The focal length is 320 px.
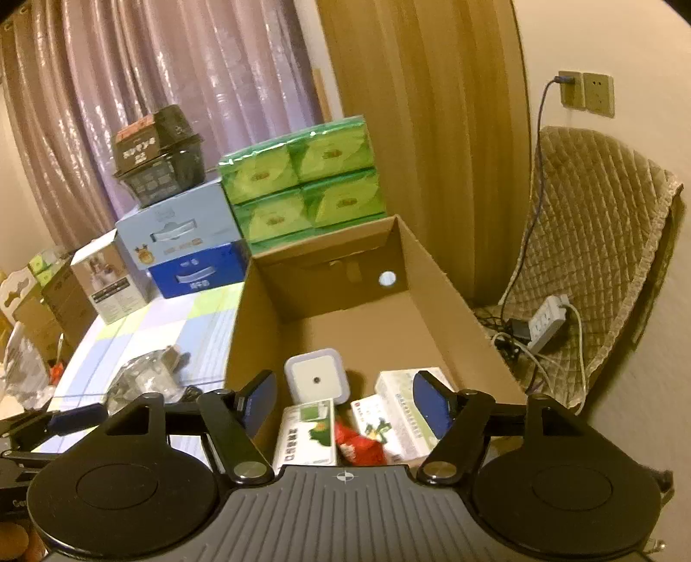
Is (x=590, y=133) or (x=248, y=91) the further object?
(x=248, y=91)

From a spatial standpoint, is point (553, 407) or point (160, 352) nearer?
point (553, 407)

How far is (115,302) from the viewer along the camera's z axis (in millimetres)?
630

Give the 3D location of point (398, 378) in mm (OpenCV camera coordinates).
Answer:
(56, 80, 321)

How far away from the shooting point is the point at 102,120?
112.5cm

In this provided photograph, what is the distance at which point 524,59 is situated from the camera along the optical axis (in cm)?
56.5

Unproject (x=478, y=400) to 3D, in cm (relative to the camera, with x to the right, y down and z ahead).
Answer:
(4.0, 3.0, 8.7)

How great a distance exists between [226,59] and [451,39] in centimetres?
110.3

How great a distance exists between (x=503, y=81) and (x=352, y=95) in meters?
0.40

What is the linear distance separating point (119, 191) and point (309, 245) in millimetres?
1576

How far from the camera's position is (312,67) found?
116.7 cm

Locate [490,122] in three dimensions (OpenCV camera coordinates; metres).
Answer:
(0.375, -0.451, 0.678)

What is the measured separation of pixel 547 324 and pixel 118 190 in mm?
1941

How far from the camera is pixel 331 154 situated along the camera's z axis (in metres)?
0.49

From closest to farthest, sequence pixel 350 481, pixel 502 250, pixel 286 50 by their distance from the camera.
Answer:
pixel 350 481, pixel 502 250, pixel 286 50

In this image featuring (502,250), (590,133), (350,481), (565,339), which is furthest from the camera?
(502,250)

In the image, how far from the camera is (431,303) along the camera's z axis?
37.9 centimetres

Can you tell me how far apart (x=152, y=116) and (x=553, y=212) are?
2.891 feet

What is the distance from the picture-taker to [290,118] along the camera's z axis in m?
1.31

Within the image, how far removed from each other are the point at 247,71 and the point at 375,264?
52.00 inches

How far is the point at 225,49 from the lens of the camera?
109.2 centimetres

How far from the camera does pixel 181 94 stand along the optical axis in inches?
46.41

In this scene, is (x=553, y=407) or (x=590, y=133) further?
(x=590, y=133)
